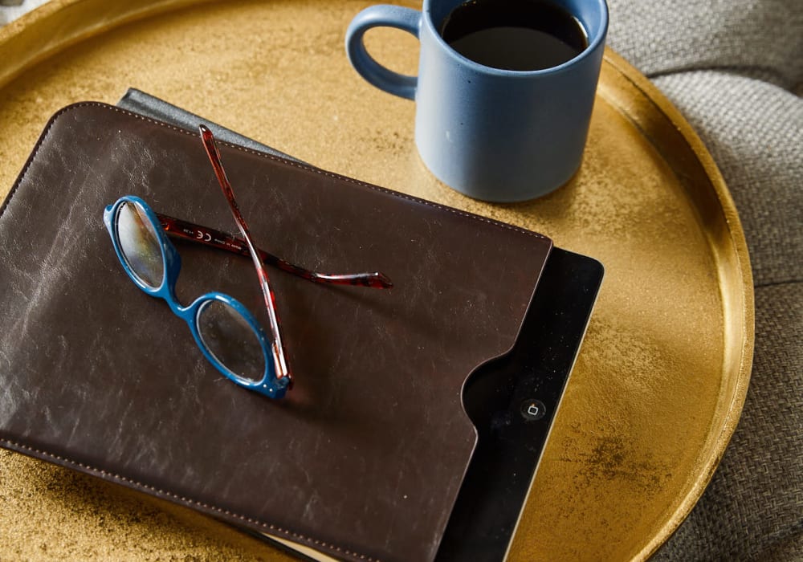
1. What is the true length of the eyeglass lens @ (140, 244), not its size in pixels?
About 46 mm
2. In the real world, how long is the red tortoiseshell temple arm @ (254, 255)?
About 140 mm
